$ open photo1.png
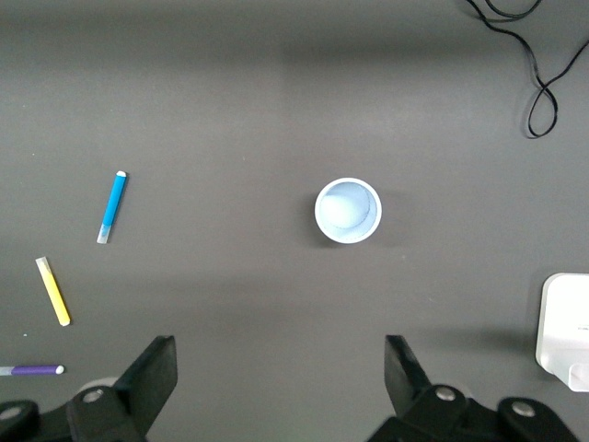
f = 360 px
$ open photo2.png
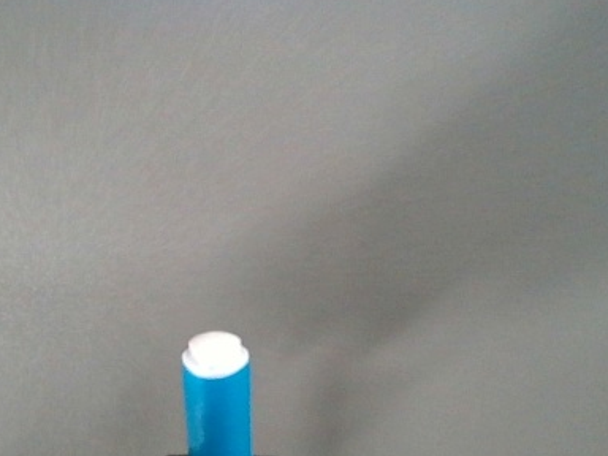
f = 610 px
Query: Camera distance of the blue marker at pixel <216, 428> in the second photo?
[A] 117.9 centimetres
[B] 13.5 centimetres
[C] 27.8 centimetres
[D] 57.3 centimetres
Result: B
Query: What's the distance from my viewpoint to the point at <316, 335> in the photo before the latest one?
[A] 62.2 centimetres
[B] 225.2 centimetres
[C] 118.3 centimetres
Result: A
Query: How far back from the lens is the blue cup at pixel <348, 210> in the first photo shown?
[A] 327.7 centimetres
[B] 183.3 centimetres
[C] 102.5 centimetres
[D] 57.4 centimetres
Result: D
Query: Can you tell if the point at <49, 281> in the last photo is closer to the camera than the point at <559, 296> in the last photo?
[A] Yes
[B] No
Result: A
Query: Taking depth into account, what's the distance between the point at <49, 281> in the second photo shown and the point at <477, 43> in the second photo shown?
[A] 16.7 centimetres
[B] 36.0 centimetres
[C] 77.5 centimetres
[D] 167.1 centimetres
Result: A
